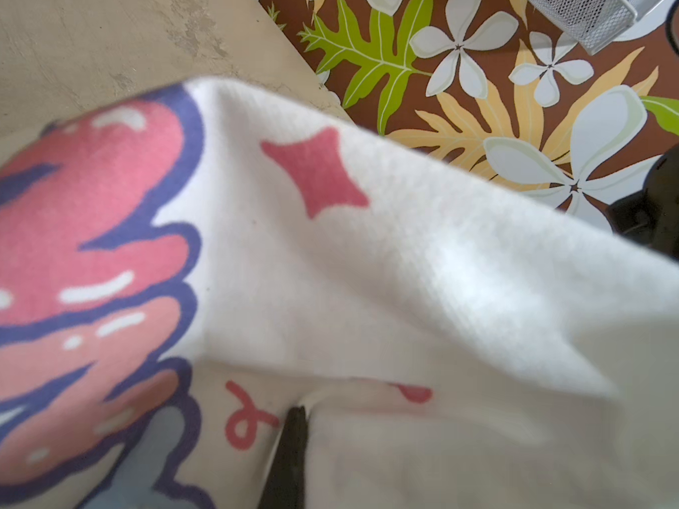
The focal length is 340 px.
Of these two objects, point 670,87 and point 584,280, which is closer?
point 584,280

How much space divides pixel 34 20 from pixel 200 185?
329 millimetres

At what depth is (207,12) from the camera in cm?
41.2

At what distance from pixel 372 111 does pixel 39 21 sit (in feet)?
1.609

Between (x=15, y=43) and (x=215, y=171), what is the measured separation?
0.304 meters

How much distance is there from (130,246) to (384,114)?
24.39 inches

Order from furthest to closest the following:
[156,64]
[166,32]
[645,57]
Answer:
[645,57] → [166,32] → [156,64]

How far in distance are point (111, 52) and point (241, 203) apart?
32.8cm

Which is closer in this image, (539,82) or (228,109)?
(228,109)

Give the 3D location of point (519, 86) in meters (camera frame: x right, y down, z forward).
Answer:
(0.266, -0.237, 0.519)

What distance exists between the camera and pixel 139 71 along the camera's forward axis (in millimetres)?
294

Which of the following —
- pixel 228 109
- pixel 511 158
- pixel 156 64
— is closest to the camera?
pixel 228 109

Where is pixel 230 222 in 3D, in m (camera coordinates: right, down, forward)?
(-0.024, -0.007, 0.071)

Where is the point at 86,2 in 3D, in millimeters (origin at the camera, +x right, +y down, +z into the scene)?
(-239, -223, 285)

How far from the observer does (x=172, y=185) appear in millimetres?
58

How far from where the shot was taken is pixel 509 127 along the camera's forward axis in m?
0.550

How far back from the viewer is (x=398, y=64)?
566 millimetres

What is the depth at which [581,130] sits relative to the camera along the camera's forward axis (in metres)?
0.517

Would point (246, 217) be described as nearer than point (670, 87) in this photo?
Yes

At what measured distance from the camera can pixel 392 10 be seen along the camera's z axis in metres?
0.530

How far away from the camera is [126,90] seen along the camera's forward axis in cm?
27.4

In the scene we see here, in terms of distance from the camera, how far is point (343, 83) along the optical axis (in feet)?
2.028

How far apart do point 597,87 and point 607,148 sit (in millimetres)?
84
